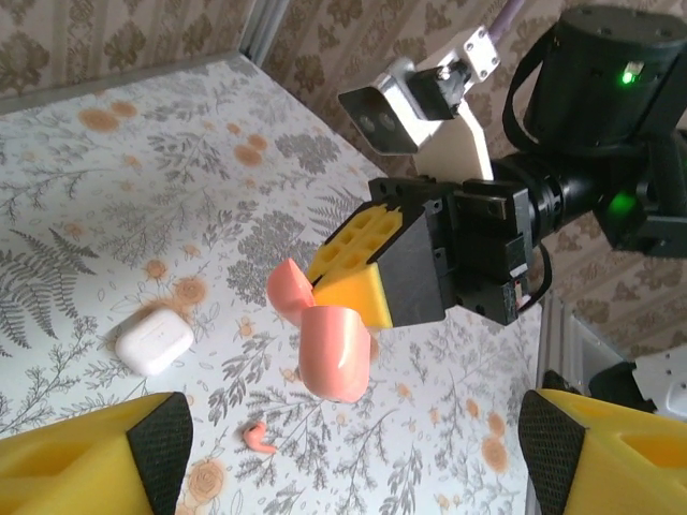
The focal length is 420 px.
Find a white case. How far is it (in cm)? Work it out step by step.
Pixel: (154, 341)
Edge pixels: (137, 324), (173, 360)
Size in the image = sqrt((173 - 137)^2 + (360 - 324)^2) = 51 px
Actual size ≈ 4.3 cm
Distance = focal length * actual size / size in the image = 420 * 4.3 / 51 = 35.4 cm
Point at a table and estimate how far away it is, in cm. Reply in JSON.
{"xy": [86, 215], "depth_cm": 40.4}
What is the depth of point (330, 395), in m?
0.148
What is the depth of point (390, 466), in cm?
41.3
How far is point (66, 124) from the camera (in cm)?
45.4
